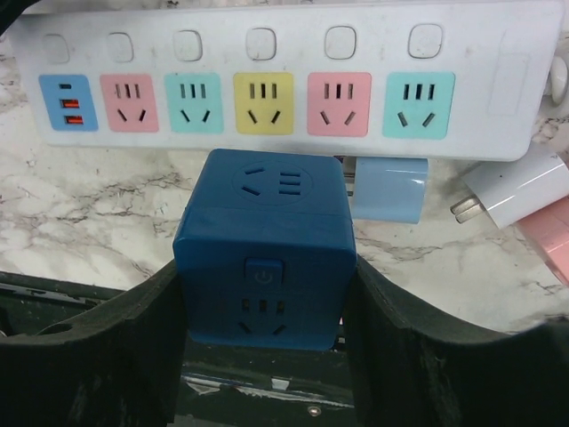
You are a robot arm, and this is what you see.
the dark blue cube adapter at [265, 245] physical width: 59 millimetres
less depth (the white power strip at [402, 79] vs the dark blue cube adapter at [265, 245]): the dark blue cube adapter
